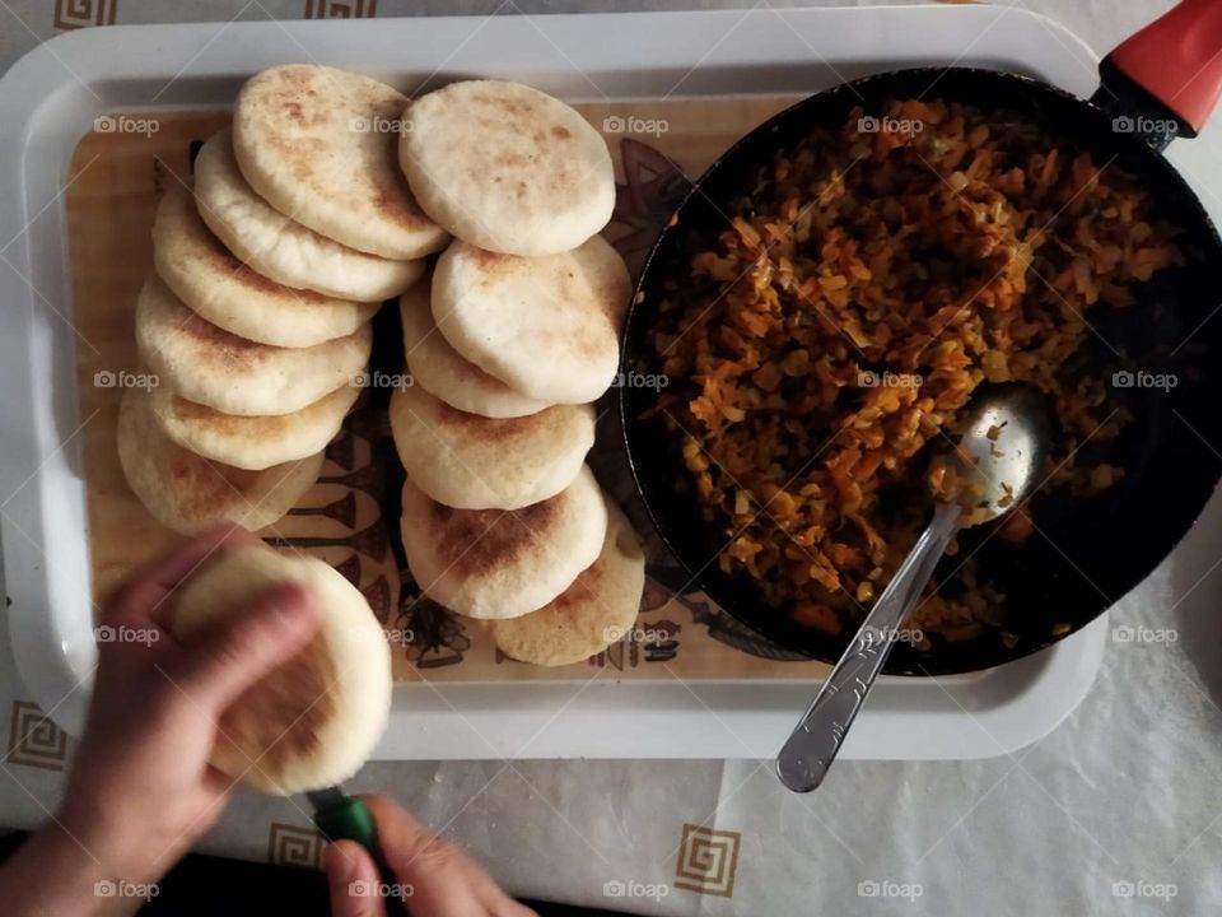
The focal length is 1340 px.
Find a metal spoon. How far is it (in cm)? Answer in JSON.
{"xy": [1002, 488], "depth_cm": 53.8}
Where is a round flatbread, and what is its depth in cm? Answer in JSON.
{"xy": [307, 687], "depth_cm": 52.2}
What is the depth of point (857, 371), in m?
0.534
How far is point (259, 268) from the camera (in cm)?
53.2
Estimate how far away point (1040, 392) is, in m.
0.545
